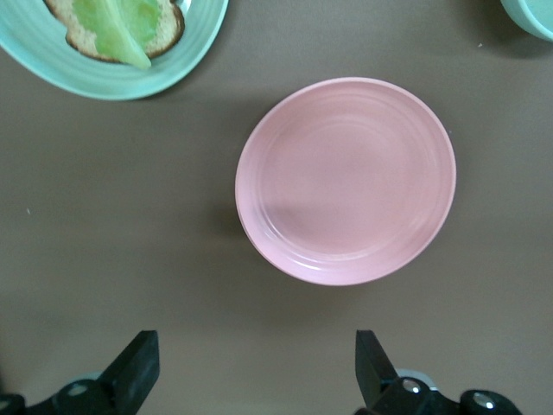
How far does point <196, 395> lie from the point of view of this shot? Use centimeters. 44.2 centimeters.
Estimate the camera's range to point <305, 264>. Use centimeters. 34.3 centimeters.
How far is point <305, 264> from point <435, 261>? Use centimeters. 14.3 centimeters.
What's the distance to point <216, 288> from the camera position? Use centimeters. 37.4 centimeters.
Quick check: how far is point <216, 288> from point <196, 395>? Use centimeters. 17.8 centimeters.
